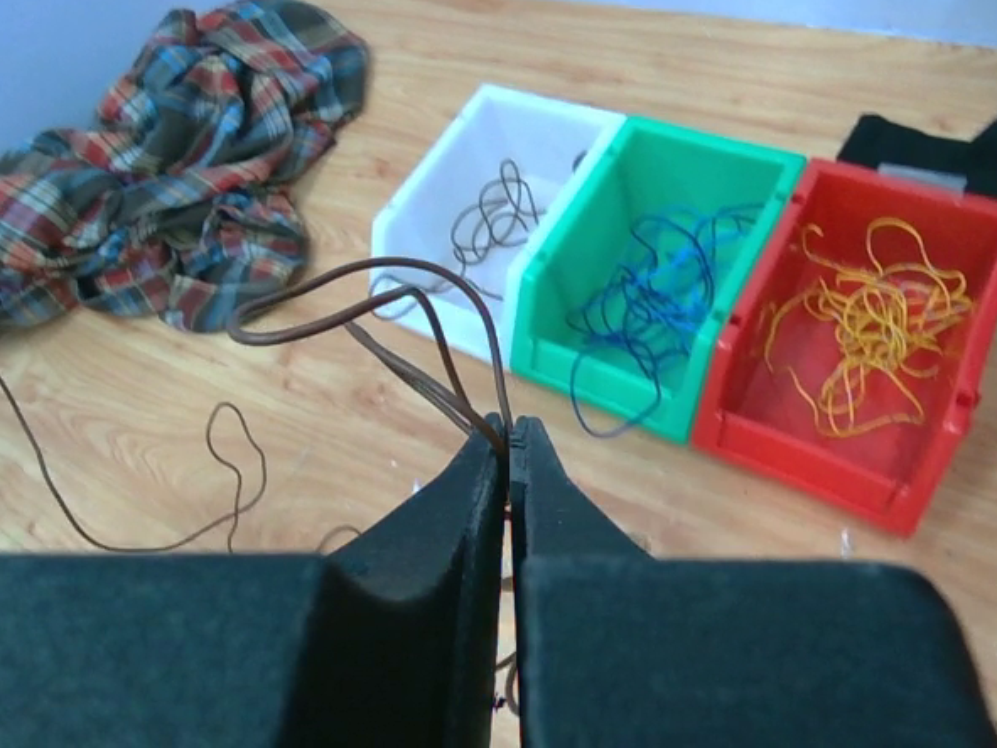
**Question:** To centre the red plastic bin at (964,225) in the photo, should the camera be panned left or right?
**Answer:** right

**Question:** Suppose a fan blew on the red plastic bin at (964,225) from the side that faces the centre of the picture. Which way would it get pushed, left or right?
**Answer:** right

